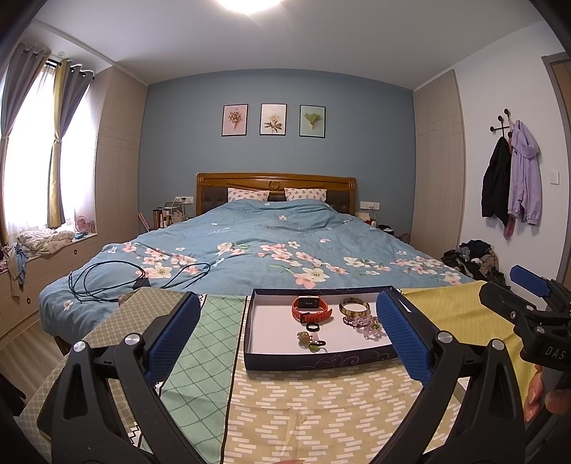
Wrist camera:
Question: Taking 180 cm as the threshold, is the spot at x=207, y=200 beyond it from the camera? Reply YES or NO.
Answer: YES

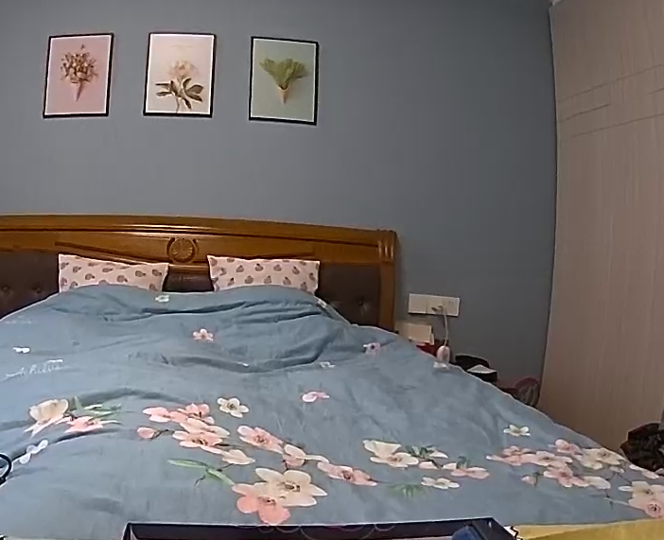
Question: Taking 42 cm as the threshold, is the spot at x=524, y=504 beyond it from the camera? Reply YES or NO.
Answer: YES

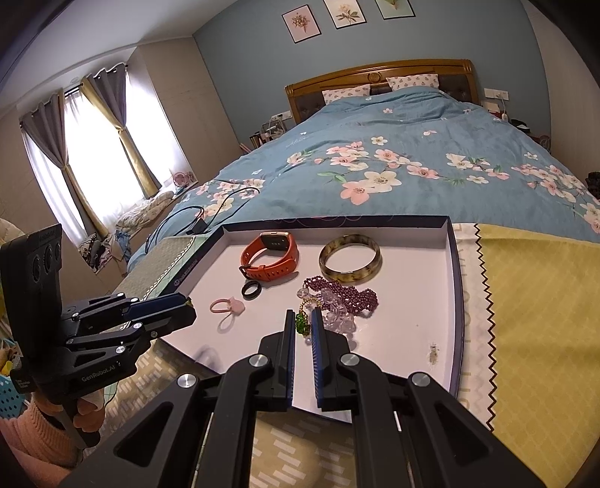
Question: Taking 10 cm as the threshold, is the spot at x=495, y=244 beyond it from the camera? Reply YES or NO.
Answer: YES

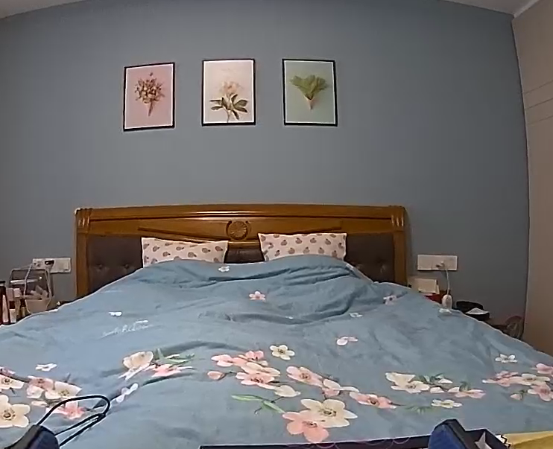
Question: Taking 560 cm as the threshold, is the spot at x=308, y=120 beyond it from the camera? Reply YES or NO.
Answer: NO

